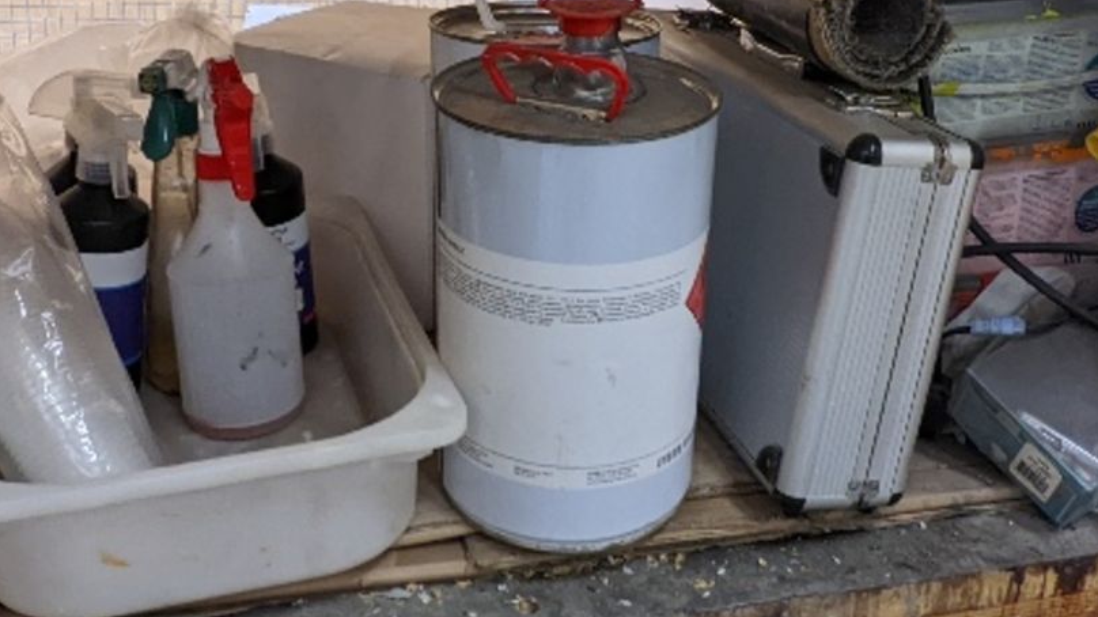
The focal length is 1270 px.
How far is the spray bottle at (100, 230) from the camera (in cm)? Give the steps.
Edges: (92, 74), (137, 386)
True span: about 26.8 cm
Apparent span = sqrt((137 - 92)^2 + (386 - 74)^2) = 315 px
Distance = focal length * true span / apparent span = 1270 * 26.8 / 315 = 108.1 cm
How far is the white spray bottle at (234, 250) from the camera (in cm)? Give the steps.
Edges: (210, 61), (248, 440)
True span: about 29.6 cm
Apparent span = sqrt((248 - 210)^2 + (440 - 61)^2) = 381 px
Distance = focal length * true span / apparent span = 1270 * 29.6 / 381 = 98.7 cm
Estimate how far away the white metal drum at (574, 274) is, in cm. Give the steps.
Edges: (567, 0), (567, 553)
True span: about 39.5 cm
Apparent span = 553 - 0 = 553 px
Distance = focal length * true span / apparent span = 1270 * 39.5 / 553 = 90.7 cm
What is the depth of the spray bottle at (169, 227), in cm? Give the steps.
Edges: (169, 49), (169, 395)
True span: about 28.9 cm
Apparent span = 395 - 49 = 346 px
Distance = focal length * true span / apparent span = 1270 * 28.9 / 346 = 106.1 cm
